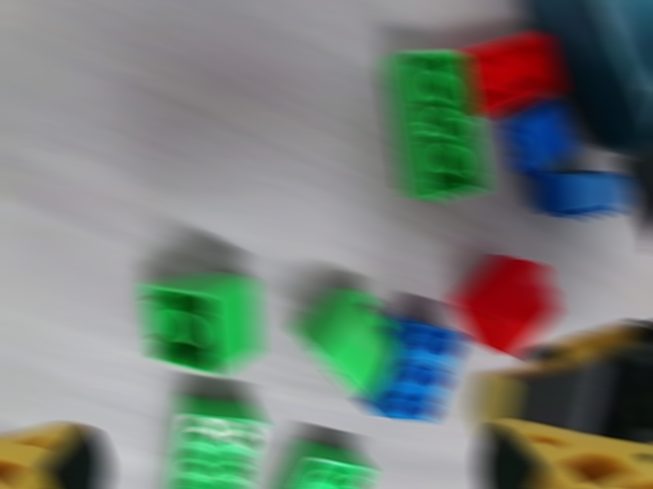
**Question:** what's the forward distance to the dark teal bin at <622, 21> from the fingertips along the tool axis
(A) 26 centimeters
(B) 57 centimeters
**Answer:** (A) 26 centimeters

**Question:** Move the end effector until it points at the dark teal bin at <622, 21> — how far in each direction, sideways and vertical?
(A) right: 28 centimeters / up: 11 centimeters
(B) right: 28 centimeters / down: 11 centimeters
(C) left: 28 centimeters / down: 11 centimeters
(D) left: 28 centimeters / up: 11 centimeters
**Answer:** (A) right: 28 centimeters / up: 11 centimeters

